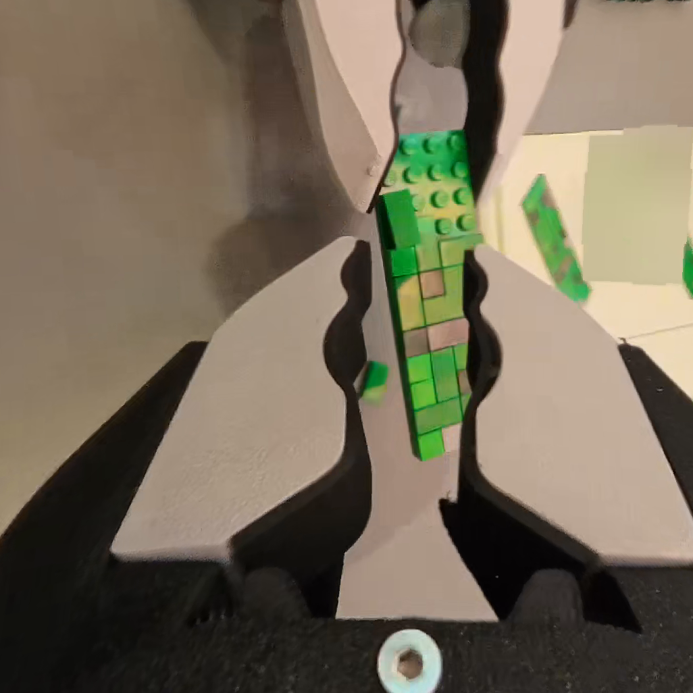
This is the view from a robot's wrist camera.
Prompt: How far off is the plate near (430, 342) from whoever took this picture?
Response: Approx. 6.3in.

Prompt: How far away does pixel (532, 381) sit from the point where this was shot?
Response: Approx. 3.3in.

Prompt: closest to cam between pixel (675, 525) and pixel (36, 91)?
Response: Pixel (675, 525).

